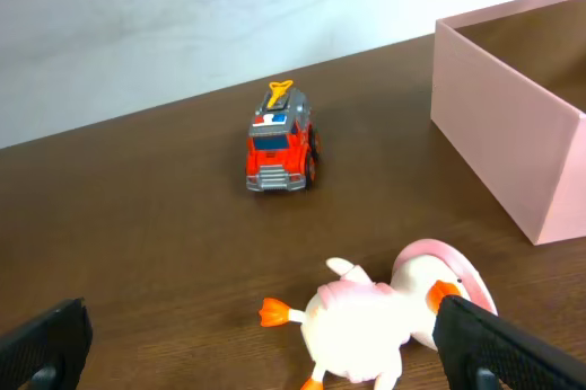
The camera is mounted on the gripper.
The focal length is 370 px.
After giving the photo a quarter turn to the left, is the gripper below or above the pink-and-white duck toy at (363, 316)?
Below.

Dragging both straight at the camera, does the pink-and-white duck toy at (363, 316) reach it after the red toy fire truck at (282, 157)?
No.

